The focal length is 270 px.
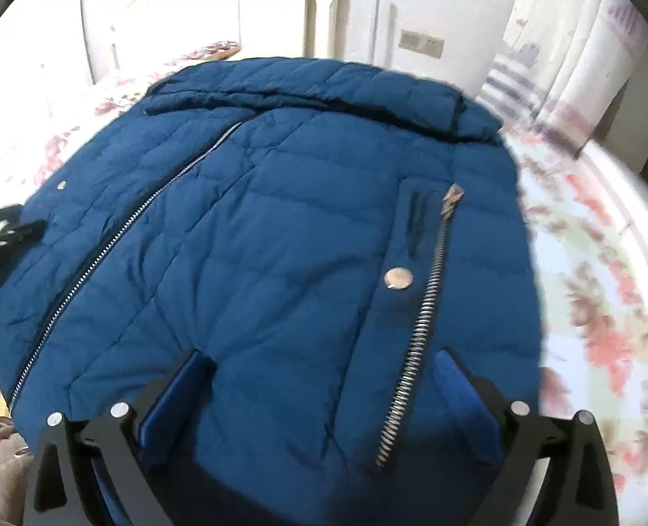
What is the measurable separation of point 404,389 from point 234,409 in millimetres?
66

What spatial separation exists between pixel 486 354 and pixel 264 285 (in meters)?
0.106

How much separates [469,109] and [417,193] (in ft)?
0.653

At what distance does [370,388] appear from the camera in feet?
0.316

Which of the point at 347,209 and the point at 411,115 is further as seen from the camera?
the point at 411,115

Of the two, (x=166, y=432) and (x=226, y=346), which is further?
(x=226, y=346)

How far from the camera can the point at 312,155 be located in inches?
7.43

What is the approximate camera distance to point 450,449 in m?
0.080

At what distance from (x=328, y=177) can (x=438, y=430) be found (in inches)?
6.02

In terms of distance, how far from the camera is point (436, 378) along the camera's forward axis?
9.8cm

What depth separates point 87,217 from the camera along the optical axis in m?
0.147

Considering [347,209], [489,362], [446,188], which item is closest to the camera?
[489,362]

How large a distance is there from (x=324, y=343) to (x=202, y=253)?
0.076 m

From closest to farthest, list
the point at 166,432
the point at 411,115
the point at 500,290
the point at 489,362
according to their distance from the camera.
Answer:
the point at 166,432, the point at 489,362, the point at 500,290, the point at 411,115

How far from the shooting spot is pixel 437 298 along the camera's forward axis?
12.1cm

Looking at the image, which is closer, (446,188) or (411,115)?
(446,188)

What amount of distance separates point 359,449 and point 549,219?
27.5 cm

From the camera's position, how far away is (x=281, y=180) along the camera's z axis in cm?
16.8

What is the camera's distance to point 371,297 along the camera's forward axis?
12.0cm

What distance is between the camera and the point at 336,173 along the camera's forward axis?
0.175m

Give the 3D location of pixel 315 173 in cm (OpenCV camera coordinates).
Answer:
(-0.6, -5.9, 17.4)

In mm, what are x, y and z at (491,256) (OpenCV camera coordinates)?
(96, -4, 138)

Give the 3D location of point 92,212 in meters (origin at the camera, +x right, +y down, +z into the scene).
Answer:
(-0.174, -0.041, 0.151)
